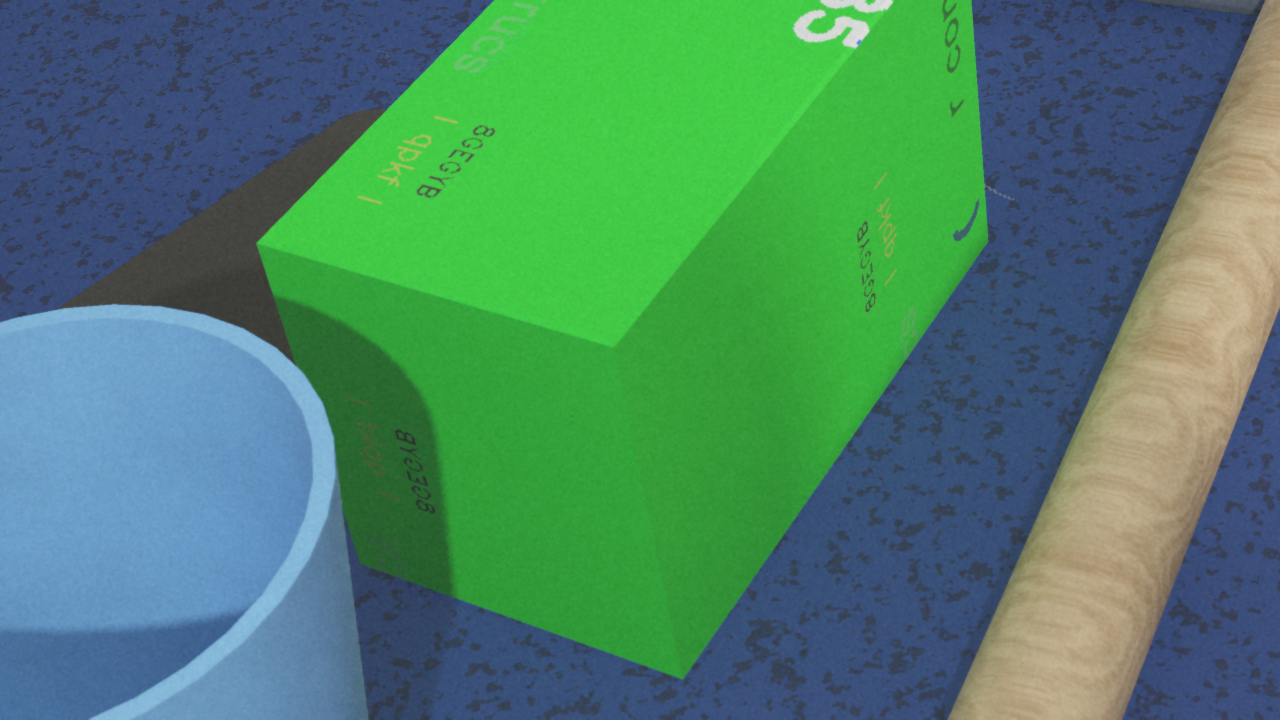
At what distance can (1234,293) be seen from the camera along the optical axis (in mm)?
441

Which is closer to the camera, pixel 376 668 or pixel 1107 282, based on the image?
pixel 376 668

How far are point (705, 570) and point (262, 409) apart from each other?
9.2 cm

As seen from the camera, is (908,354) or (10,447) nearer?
(10,447)

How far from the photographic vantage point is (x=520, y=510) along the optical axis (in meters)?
0.42

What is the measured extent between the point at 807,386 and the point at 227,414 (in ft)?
0.37

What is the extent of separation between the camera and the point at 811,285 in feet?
1.41

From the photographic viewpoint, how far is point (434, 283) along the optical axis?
15.35 inches

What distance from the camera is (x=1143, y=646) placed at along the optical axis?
0.40 metres

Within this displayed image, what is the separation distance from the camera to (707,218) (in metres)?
0.39

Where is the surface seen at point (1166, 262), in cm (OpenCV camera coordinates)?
(9.4, -1.7, 45.0)

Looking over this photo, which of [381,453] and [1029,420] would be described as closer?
[381,453]

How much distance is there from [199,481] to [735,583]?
100mm

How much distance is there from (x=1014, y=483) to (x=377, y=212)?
0.413ft

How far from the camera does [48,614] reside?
1.298 ft

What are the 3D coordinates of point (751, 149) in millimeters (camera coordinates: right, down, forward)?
(18, -34, 403)

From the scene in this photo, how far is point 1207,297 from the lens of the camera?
1.441 feet
